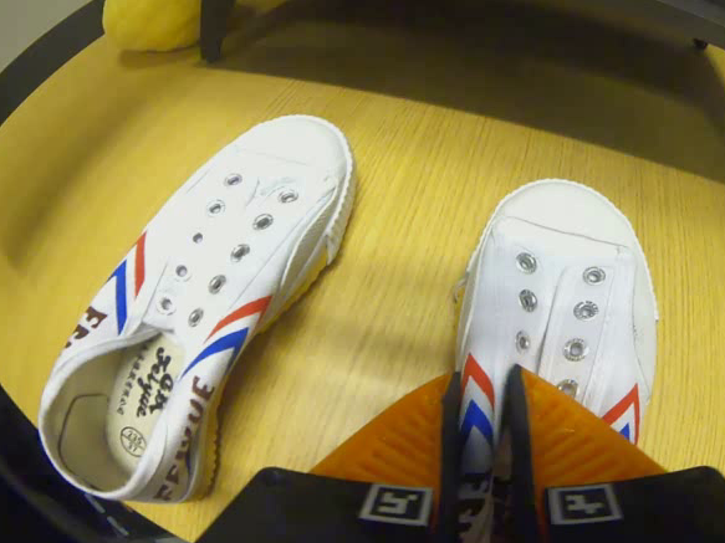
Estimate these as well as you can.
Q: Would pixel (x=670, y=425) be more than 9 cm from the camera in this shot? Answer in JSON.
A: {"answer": true}
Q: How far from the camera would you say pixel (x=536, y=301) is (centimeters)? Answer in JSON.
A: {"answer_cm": 13.9}
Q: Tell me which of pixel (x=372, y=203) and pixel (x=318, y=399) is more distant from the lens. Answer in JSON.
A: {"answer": "pixel (x=372, y=203)"}
